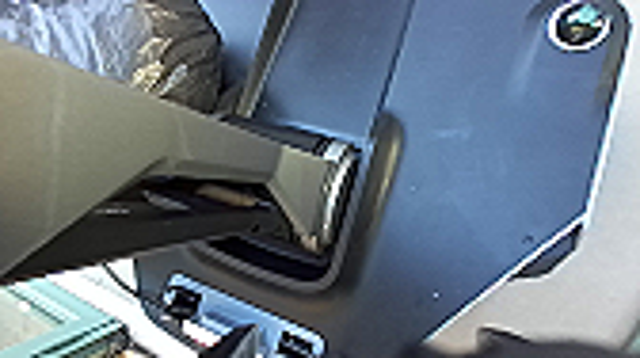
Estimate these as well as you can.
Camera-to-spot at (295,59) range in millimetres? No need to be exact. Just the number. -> 475
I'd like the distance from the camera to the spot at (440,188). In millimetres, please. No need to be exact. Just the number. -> 372
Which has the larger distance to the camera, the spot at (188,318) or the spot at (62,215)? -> spot at (188,318)
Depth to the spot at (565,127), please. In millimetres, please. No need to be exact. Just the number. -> 353
